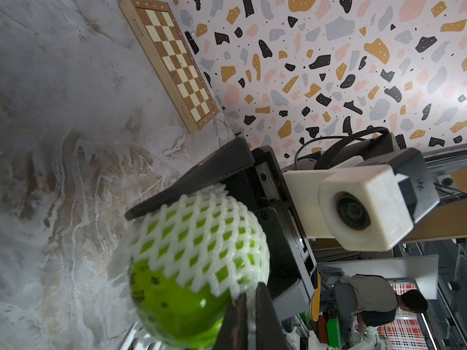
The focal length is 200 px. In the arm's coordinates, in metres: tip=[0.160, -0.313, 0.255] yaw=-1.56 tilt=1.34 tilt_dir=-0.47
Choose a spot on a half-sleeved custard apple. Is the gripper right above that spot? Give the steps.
Half-sleeved custard apple: pixel (172, 303)
Where the gripper would land: (24, 306)
Error right in the image ≈ -0.019 m, ignoring height (the point only appears right of the landing spot because of the viewpoint)
Error up in the image ≈ -0.004 m
Image right, in the arm's axes = (cos(yaw), sin(yaw)) = (cos(-1.56), sin(-1.56)) = (0.011, -1.000)
Image up, in the arm's axes = (-sin(yaw), cos(yaw)) = (1.000, 0.011)
Move = error right * image right + error up * image up = -0.019 * (0.011, -1.000) + (-0.004) * (1.000, 0.011) = (-0.004, 0.019) m
Target = tip + move = (0.160, -0.313) + (-0.004, 0.019) = (0.156, -0.294) m
Distance to move = sqrt((-0.004)^2 + 0.019^2) = 0.019 m
Lined up (within 0.02 m)? 0.019 < 0.02, so yes
